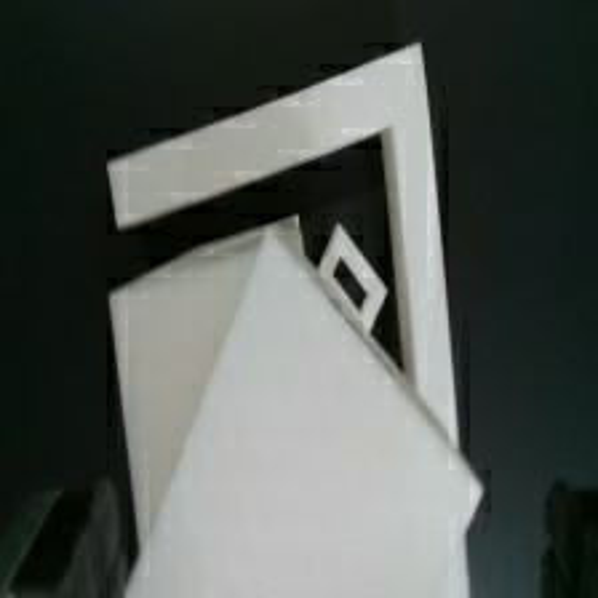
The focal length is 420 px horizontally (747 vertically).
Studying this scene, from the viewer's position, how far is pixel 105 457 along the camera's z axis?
10.40 inches

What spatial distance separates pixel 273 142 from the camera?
234mm

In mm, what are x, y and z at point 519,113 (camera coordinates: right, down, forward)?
(131, -62, 257)

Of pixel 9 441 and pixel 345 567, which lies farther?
pixel 9 441

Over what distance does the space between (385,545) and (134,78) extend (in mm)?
216

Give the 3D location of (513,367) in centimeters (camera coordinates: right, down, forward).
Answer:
(13.4, 2.6, 27.0)

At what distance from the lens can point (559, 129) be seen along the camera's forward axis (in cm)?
25.9

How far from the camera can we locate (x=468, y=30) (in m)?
0.25

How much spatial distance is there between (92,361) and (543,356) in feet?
0.93

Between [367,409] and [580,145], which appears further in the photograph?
[580,145]

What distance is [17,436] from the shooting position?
261 mm

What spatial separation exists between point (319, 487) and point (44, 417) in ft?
0.76

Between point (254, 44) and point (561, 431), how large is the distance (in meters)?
0.24

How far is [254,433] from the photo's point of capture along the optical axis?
3.85 inches

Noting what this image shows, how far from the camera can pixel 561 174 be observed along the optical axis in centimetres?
26.1

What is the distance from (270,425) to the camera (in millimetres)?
98

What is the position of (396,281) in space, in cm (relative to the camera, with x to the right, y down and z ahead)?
(5.5, -0.4, 25.1)

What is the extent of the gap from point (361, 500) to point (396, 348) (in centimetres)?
17.0

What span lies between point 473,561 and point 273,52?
0.22 meters

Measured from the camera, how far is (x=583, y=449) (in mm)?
276
